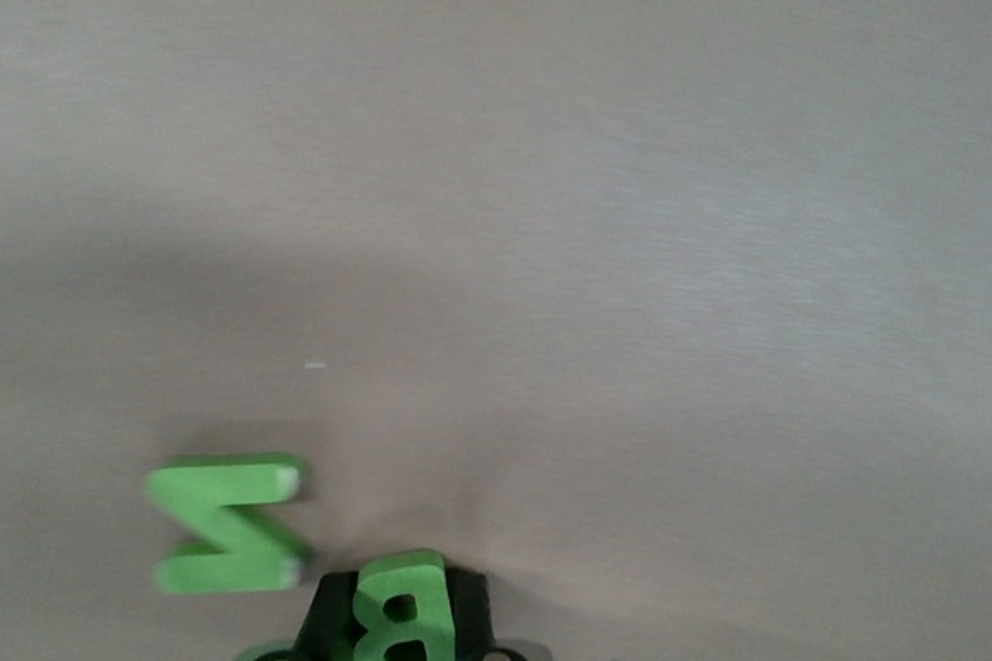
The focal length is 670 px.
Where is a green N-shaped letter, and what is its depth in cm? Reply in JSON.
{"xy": [246, 553], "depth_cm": 14.9}
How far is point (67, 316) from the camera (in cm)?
14.8
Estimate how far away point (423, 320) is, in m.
0.15
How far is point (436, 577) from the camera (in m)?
0.15
